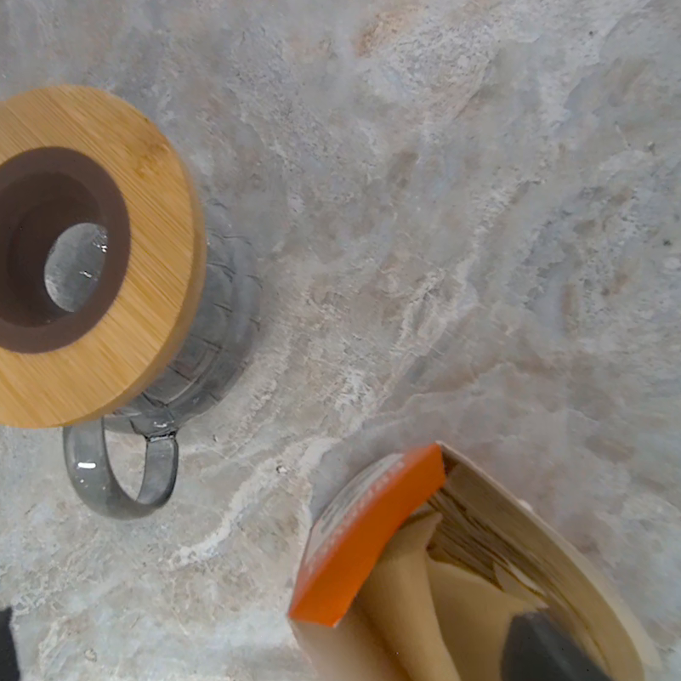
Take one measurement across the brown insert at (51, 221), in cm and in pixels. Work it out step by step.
Physical span ≈ 6.0 cm
Edge pixels: (9, 349), (75, 151)
Apparent span = √((75 - 9)² + (349 - 151)²) = 209 px
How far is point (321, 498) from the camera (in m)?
0.251
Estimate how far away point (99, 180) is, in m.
0.173
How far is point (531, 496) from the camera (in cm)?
23.2
